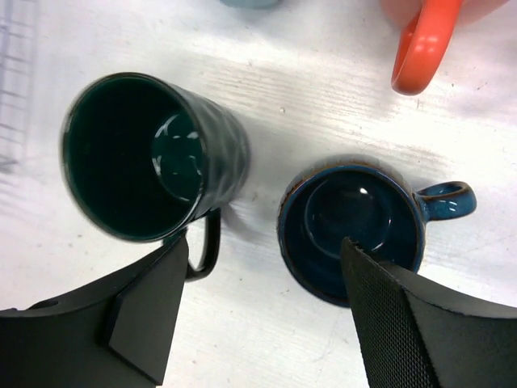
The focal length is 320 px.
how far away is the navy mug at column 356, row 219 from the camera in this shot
22.0 centimetres
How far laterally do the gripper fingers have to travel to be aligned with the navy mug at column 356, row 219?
right by 6.5 centimetres
